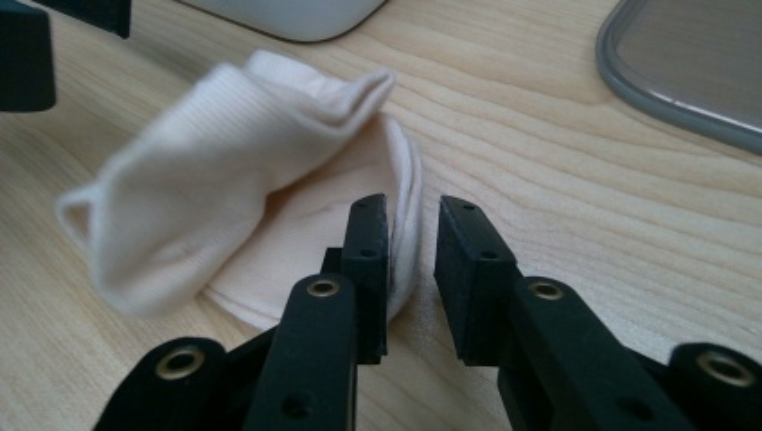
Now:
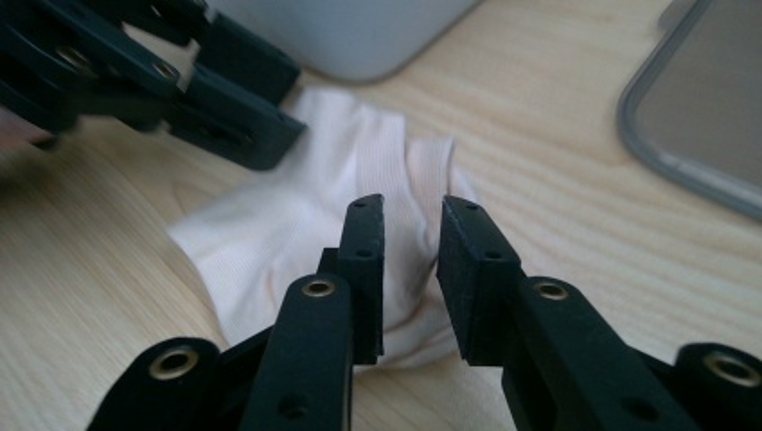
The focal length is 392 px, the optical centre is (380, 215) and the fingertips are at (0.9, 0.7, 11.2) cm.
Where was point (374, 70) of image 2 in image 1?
[332, 30]
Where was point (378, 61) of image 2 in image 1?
[336, 20]
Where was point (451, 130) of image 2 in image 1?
[415, 81]
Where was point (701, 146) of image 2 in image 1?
[694, 78]
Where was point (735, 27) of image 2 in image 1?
out of view
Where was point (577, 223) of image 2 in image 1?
[551, 169]
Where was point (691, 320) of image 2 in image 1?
[677, 265]
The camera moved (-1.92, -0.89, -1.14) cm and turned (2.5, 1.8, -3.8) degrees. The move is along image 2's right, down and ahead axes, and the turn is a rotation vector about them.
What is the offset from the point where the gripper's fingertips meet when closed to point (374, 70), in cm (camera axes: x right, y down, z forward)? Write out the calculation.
Same point in image 1: (332, 30)
Lens distortion: small
Corrected for the turn = (332, 30) rotated by (-2.5, -1.8, 3.8) degrees = (332, 47)
Shift in x = 332 - 374 = -42 px
Pixels from centre = 332 - 380 = -48 px
Depth = (focal length * move right - pixels from centre * move ahead) / shift = (392 * (-1.92) - (-48) * (-1.14)) / (-42) = (-752.64 - 54.72) / (-42) = -807.36 / (-42) = 19.2 cm
Right of the camera = (x - centre x) * depth / focal length = (374 - 380) * 19.2 / 392 = -0.3 cm
Down from the camera = (y - centre y) * depth / focal length = (70 - 215) * 19.2 / 392 = -7.1 cm
Offset = (right, down, depth) - fingertips = (-0.3, -7.1, 19.2) - (0.9, 0.7, 11.2) = (-1.2, -7.8, 8.0) cm
Between the fingers? no
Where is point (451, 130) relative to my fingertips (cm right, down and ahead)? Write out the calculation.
Same point in image 1: (415, 81)
Lens distortion: small
Corrected for the turn = (415, 81) rotated by (-2.5, -1.8, 3.8) degrees = (410, 102)
Shift in x = 410 - 451 = -41 px
Pixels from centre = 410 - 380 = 30 px
Depth = (focal length * move right - pixels from centre * move ahead) / shift = (392 * (-1.92) - 30 * (-1.14)) / (-41) = (-752.64 - (-34.2)) / (-41) = -718.44 / (-41) = 17.5 cm
Right of the camera = (x - centre x) * depth / focal length = (451 - 380) * 17.5 / 392 = 3.2 cm
Down from the camera = (y - centre y) * depth / focal length = (130 - 215) * 17.5 / 392 = -3.8 cm
Offset = (right, down, depth) - fingertips = (3.2, -3.8, 17.5) - (0.9, 0.7, 11.2) = (2.3, -4.5, 6.3) cm
Between the fingers? no
